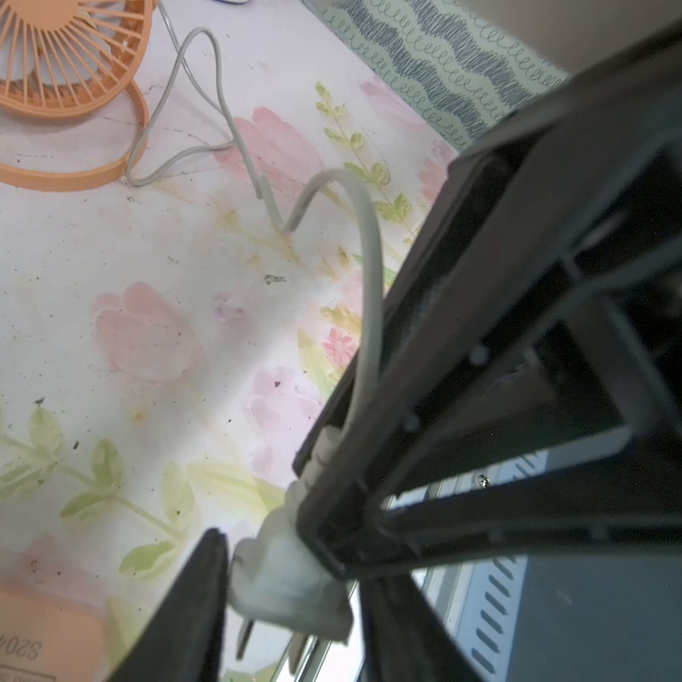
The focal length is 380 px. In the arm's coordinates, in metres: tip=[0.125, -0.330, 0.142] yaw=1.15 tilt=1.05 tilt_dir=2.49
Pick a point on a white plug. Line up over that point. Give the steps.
White plug: at (306, 604)
Going straight down, the gripper lands at: (292, 548)
Offset right in the picture ~ -0.002 m
Offset up in the picture ~ -0.010 m
Picture right, in the arm's axes = (cos(yaw), sin(yaw)) = (cos(1.15), sin(1.15)) = (0.408, 0.913)
Picture up, in the arm's axes = (-sin(yaw), cos(yaw)) = (-0.913, 0.408)
Move = offset right * picture right + offset up * picture up = -0.002 * (0.408, 0.913) + (-0.010) * (-0.913, 0.408) = (0.008, -0.006) m
Target = tip + move = (0.125, -0.330) + (0.008, -0.006) = (0.133, -0.336) m
Distance to move = sqrt(0.008**2 + (-0.006)**2) = 0.010 m
Lined up to begin with (within 0.02 m)? 0.010 < 0.02, so yes
